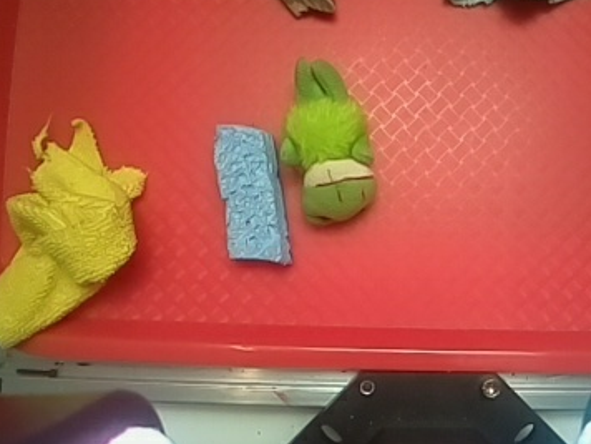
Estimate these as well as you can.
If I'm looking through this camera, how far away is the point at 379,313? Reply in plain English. The depth of the point at 379,313 is 281mm.
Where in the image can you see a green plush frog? 326,142
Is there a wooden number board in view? no
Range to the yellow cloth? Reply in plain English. From where the picture was taken, the yellow cloth is about 263mm away.
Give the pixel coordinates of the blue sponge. 253,193
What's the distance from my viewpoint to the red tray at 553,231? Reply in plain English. The red tray at 553,231 lies at roughly 273mm from the camera.
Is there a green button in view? no
